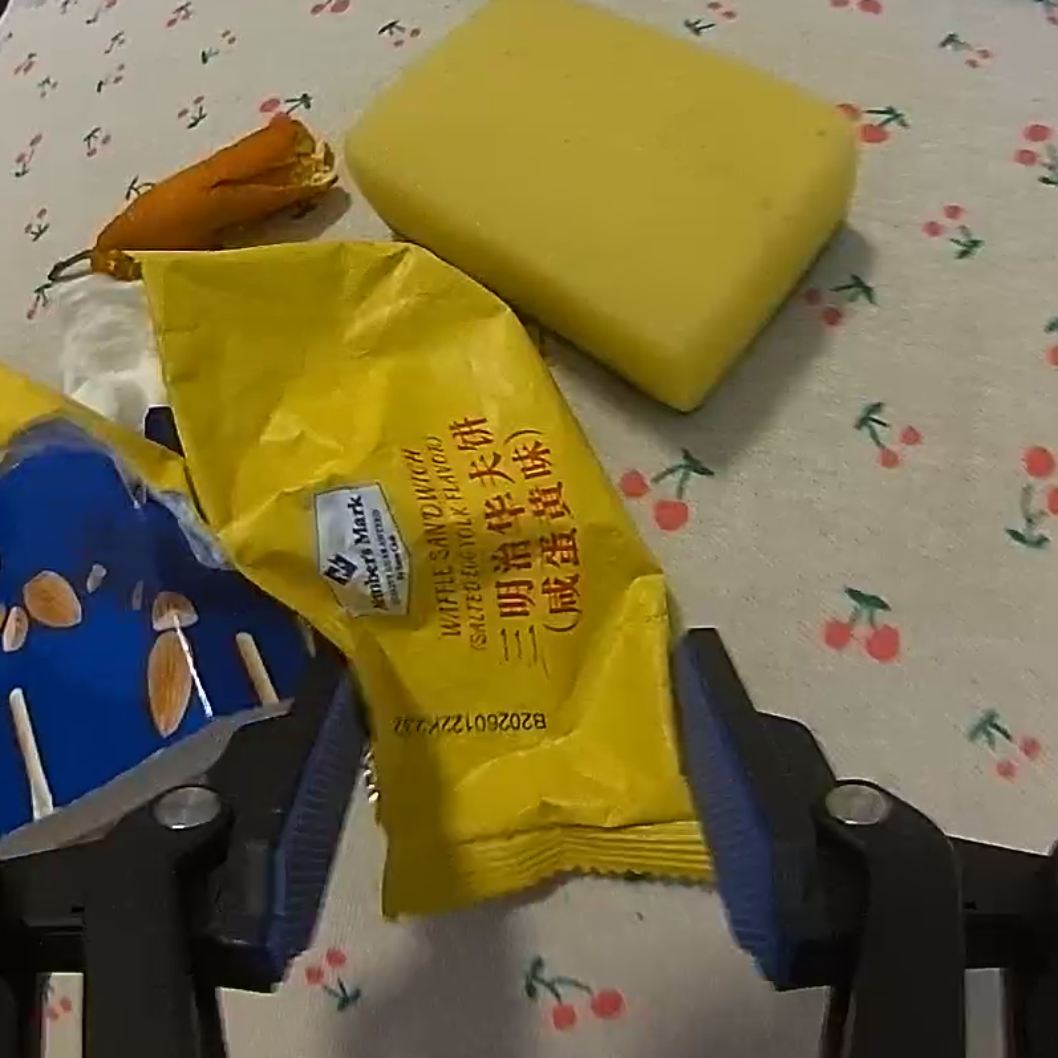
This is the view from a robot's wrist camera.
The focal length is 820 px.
Looking through the camera, the yellow sponge near (632, 183) is about 13.3 centimetres away.
The width across the yellow packet near (388, 459) works out to 4.9 centimetres.
Out of the blue packet near (41, 591) and the yellow packet near (388, 459), the one further from the camera is the blue packet.
